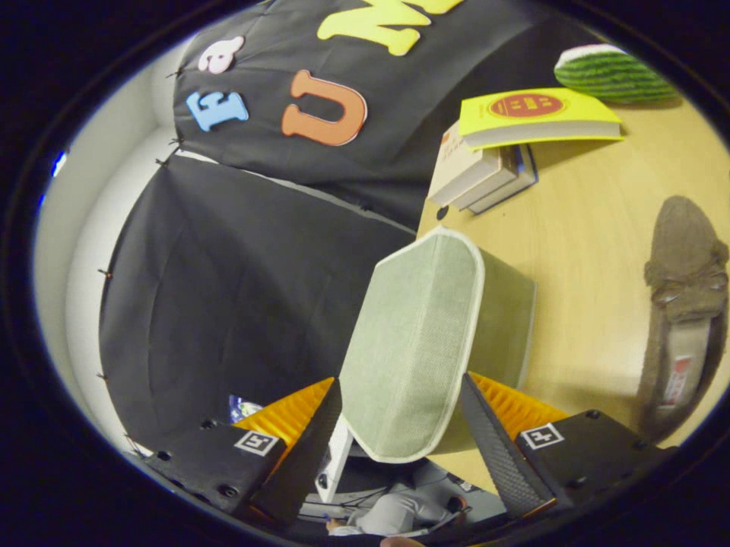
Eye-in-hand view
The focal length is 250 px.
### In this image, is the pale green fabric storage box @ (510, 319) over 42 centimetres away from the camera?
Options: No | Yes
No

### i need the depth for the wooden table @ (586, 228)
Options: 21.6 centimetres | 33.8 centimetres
21.6 centimetres

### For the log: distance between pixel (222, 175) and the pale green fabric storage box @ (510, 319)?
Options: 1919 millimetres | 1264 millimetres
1264 millimetres

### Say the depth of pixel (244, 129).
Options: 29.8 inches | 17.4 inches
29.8 inches

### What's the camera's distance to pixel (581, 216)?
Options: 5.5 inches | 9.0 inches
9.0 inches

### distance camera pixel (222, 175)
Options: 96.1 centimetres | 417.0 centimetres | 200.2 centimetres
96.1 centimetres

